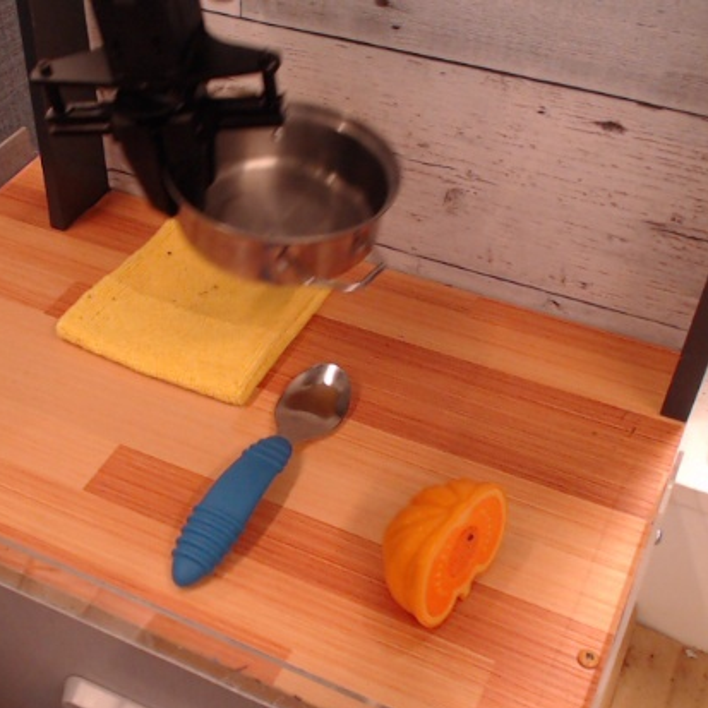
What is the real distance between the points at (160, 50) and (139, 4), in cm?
1.9
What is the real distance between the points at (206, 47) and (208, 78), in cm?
2.1
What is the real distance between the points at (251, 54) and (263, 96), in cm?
1.7
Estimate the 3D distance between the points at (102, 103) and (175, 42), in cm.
5.2
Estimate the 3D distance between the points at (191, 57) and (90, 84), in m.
0.042
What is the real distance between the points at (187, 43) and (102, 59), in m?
0.038
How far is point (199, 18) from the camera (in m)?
0.431
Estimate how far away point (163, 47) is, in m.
0.398
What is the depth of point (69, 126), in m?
0.441
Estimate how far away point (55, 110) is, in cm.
43.9
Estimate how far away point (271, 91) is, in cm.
41.5
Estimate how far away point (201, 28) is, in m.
0.431
